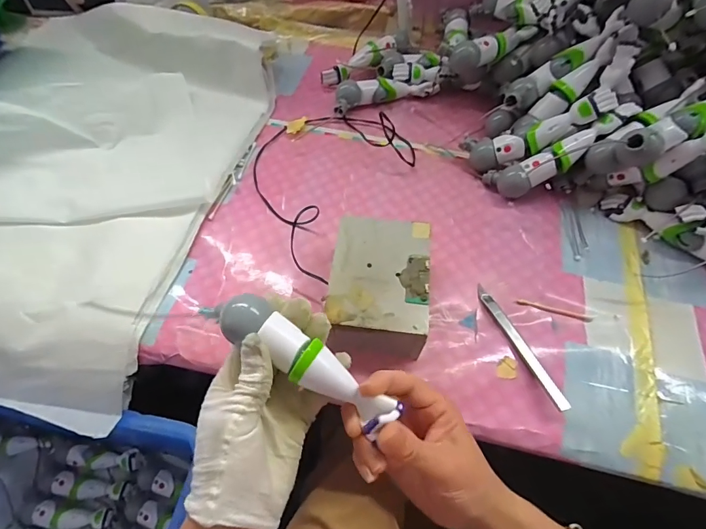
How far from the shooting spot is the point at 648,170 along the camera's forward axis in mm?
449

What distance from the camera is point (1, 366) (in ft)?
1.31

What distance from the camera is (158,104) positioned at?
565 millimetres

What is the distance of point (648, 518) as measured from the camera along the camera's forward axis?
99.4 centimetres

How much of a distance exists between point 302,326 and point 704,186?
45.2cm

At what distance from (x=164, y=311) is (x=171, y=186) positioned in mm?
181

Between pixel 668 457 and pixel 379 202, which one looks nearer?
pixel 668 457

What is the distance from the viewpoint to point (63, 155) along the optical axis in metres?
0.53

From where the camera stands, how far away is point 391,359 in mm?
376

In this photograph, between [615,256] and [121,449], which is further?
[121,449]

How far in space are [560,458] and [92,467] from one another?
606 mm

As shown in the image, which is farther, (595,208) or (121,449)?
(121,449)

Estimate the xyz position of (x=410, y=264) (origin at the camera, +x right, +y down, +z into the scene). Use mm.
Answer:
(51, 1, 375)

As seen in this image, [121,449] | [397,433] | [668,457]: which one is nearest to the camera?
[397,433]

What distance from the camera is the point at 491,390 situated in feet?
1.21

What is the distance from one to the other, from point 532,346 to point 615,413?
84mm

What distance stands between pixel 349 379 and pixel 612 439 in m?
0.25

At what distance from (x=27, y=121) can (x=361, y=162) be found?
0.46m

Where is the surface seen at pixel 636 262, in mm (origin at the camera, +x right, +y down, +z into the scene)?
(300, -1, 451)

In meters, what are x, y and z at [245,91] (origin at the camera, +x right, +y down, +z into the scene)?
(-0.156, -0.246, 0.567)

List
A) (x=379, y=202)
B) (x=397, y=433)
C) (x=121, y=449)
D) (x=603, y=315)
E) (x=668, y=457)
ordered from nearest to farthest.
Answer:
(x=397, y=433) < (x=668, y=457) < (x=603, y=315) < (x=379, y=202) < (x=121, y=449)

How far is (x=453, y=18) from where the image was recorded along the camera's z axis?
24.60 inches

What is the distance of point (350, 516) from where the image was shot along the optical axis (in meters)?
0.42
